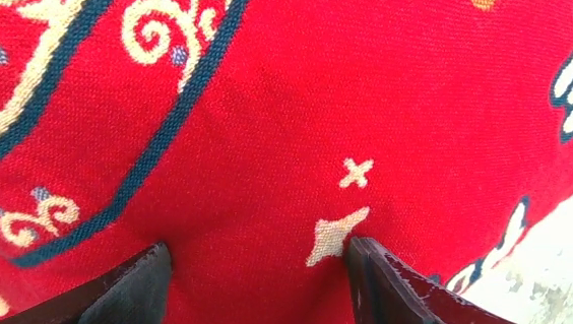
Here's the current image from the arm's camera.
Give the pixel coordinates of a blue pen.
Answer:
I can't see the blue pen here.
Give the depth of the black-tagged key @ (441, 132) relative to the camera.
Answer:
I can't tell, because I don't see any black-tagged key.
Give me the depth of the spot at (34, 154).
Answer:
Around 12.1 cm.
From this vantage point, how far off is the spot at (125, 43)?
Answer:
Maybe 11.4 cm.
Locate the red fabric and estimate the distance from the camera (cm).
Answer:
(278, 78), 12.5 cm
